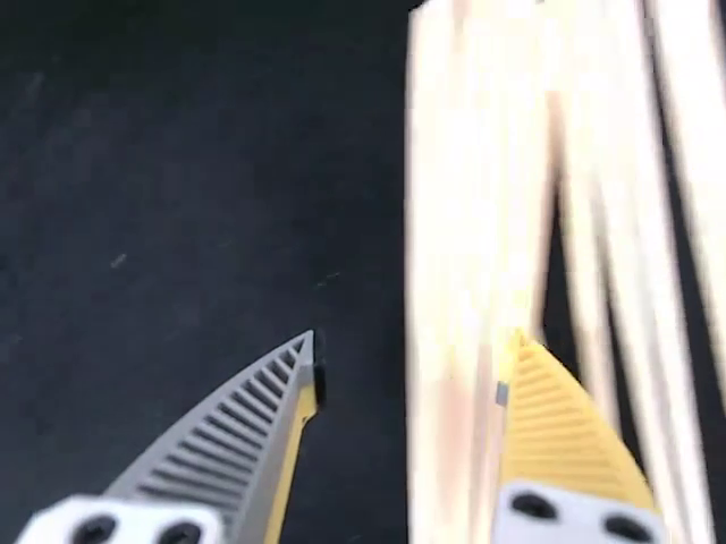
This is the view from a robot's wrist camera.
Question: What's the z-distance of the surface at <284, 317> from the camera (centimetres)?
Answer: 14.6 cm

Question: Is the surface at <626, 139> less than 5.8 cm out from the lens?
Answer: no

Question: What depth does the camera see the surface at <532, 213> at (centimetres)?
Answer: 14.3 cm

Question: Please determine how far apart the surface at <255, 84> and the surface at <708, 146> are. I need it in centimetres.
Answer: 12.4 cm

Question: Depth estimate for the surface at <72, 423>, please. I need it in centimetres.
Answer: 15.0 cm

